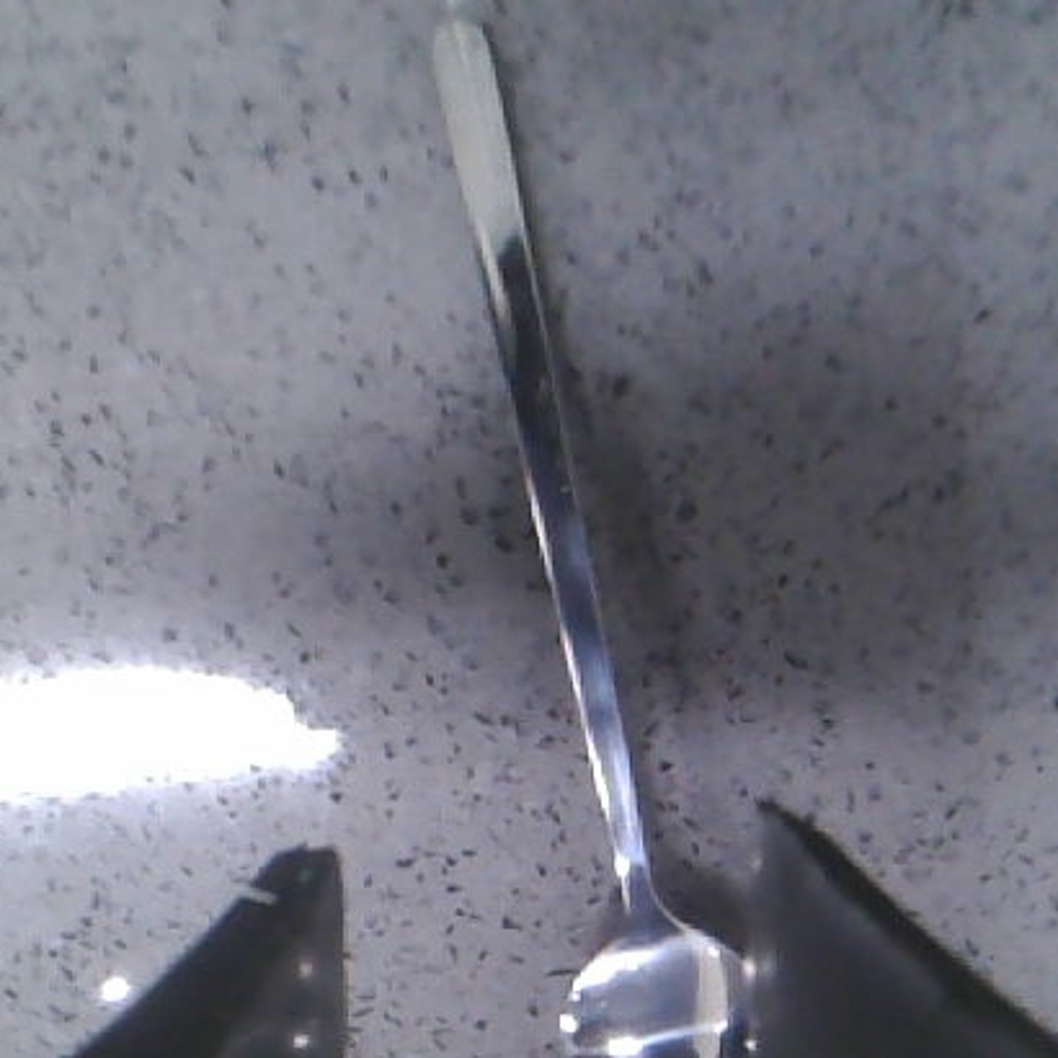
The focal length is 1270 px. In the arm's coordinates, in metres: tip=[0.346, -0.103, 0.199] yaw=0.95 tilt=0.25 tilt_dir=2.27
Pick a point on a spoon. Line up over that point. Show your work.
Spoon: at (656, 1025)
Spot straight below the gripper: (523, 724)
Error right in the image ≈ 0.020 m
Error up in the image ≈ -0.049 m
Image right, in the arm's axes = (cos(yaw), sin(yaw)) = (cos(0.95), sin(0.95)) = (0.582, 0.813)
Image up, in the arm's axes = (-sin(yaw), cos(yaw)) = (-0.813, 0.582)
Move = error right · image right + error up · image up = 0.020 · (0.582, 0.813) + (-0.049) · (-0.813, 0.582) = (0.051, -0.012) m
New position = tip + move = (0.346, -0.103) + (0.051, -0.012) = (0.397, -0.115) m
Distance to move = √(0.051² + (-0.012)²) = 0.052 m
Lined up before the move (within 0.02 m)? 0.052 ≥ 0.02, so no
